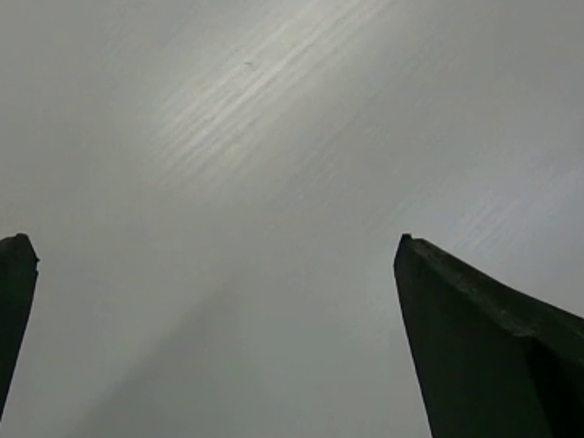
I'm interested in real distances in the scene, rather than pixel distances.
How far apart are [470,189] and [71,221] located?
0.208 metres

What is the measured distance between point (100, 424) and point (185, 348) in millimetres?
54

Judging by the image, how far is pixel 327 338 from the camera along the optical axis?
12.93 inches

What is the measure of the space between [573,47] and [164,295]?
262mm

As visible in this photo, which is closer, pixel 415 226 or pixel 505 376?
pixel 505 376

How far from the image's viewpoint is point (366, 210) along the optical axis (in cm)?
33.2

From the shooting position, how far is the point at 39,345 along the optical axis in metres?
0.294

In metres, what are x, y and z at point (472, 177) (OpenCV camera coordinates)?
(0.096, -0.022, 0.346)

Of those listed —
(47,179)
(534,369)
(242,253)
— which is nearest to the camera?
(534,369)

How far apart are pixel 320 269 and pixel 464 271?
205 millimetres

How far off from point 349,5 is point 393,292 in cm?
15.1

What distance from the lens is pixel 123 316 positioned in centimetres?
30.3

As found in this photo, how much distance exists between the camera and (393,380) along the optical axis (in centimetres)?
33.7

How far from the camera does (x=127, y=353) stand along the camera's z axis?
304 millimetres

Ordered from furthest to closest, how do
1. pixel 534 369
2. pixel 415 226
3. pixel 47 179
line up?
pixel 415 226 > pixel 47 179 > pixel 534 369

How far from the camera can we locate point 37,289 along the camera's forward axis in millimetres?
293

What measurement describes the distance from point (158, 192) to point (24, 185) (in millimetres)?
63

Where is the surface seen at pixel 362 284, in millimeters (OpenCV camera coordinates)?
(36, 33, 332)

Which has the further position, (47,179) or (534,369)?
(47,179)

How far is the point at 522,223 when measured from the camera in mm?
353

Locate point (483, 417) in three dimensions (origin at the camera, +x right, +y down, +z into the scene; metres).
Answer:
(0.030, 0.031, 0.104)

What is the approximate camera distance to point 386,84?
333 millimetres

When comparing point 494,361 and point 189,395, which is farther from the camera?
point 189,395
